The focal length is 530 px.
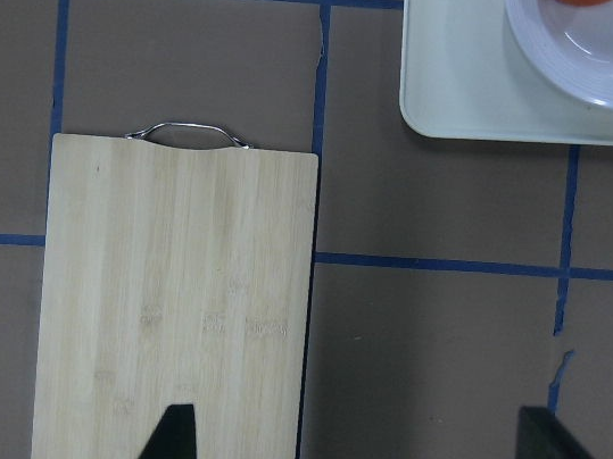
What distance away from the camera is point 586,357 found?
0.491m

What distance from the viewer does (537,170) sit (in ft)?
1.616

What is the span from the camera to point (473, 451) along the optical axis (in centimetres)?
49.2

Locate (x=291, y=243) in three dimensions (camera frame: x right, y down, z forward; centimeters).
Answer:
(-1.4, 1.3, 48.3)

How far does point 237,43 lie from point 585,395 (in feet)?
1.513

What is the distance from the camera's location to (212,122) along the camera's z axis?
48.9 cm

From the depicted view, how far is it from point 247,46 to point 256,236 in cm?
17.6

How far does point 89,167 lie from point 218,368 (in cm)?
21.8

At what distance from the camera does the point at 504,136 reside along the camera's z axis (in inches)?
19.06

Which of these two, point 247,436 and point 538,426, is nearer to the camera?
point 538,426

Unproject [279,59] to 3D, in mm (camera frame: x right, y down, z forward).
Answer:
(-25, -156, 490)

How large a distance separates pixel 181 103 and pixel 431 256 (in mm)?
271

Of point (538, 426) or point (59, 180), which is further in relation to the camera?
point (59, 180)

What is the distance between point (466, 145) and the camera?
49.2 centimetres

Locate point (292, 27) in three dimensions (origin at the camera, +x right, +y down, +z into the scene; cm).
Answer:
(-1.3, -18.6, 49.0)

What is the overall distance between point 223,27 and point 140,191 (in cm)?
16.8

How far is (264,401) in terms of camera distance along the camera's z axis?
481 millimetres

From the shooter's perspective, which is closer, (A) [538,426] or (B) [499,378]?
(A) [538,426]

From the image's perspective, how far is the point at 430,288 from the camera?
491mm

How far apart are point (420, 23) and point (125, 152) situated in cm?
29.5

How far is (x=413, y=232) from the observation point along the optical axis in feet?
1.613
